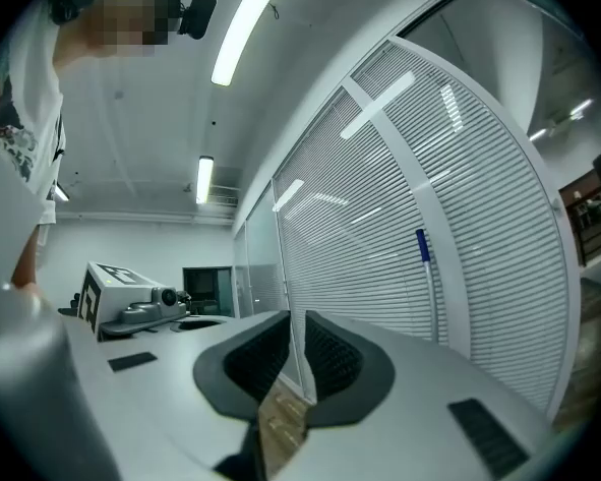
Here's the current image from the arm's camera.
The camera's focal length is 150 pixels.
Let me know the depth of pixel (278, 181). Roughly is fine.
around 1.7 m

If you measured straight from pixel (300, 279) to pixel (277, 291) with a ruler, what would you get? Roughly is fine.
around 0.5 m

How far does pixel (300, 279) lie from the point of view of this shot? Roughly is fine.
around 1.3 m

Find the depth of pixel (276, 249). Roughly is fine.
around 1.6 m

Which one is deeper in the image, pixel (240, 173) or pixel (371, 130)?
pixel (240, 173)

Do you think pixel (277, 291) or pixel (399, 130) is closer to the camera?
pixel (399, 130)

What's the as-the-crow-flies distance from pixel (371, 130) to pixel (278, 181)? Roughly is fine.
around 1.2 m

